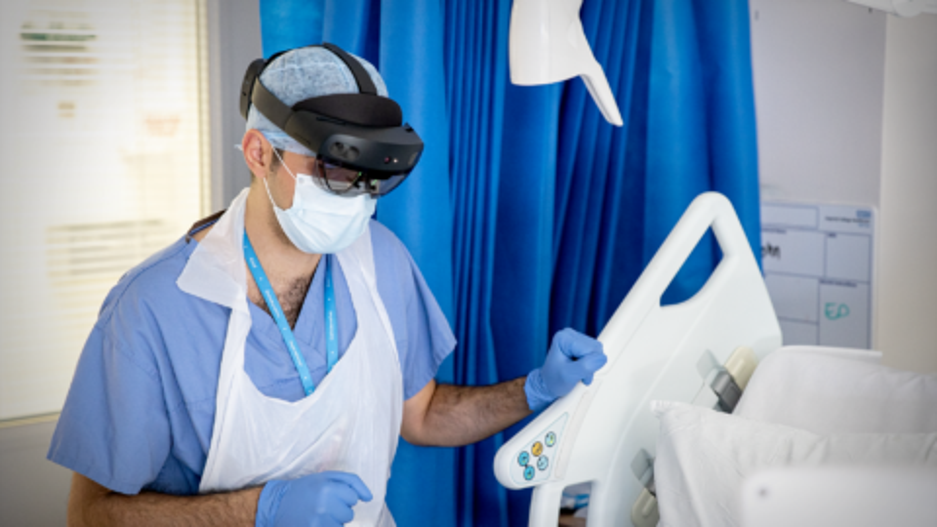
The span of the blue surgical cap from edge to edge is 0.15 metres.
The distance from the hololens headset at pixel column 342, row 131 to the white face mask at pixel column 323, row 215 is 0.13 metres.
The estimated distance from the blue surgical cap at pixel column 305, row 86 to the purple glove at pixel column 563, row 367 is 0.46 metres.
